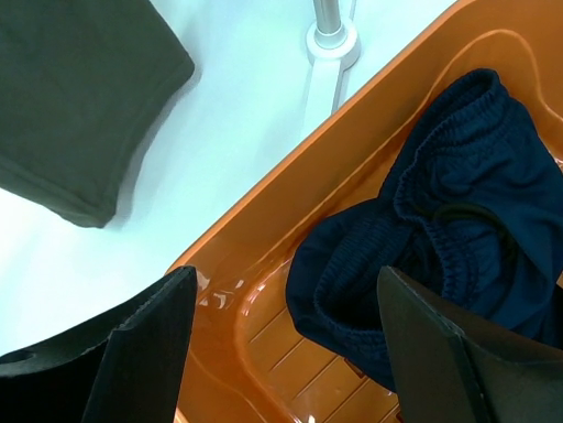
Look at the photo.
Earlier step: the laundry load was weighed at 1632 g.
<question>Give me the depth of the spot at pixel (496, 139). Roughly is fine.</question>
<answer>34cm</answer>
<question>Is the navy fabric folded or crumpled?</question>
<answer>crumpled</answer>
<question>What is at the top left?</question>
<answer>a dark grey-green piece of fabric</answer>
<question>I want the one farther from the camera, the orange basket at (264, 205) or the spot at pixel (290, 131).</question>
<answer>the spot at pixel (290, 131)</answer>
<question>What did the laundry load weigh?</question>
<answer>1632 g</answer>
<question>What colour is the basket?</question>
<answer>orange</answer>
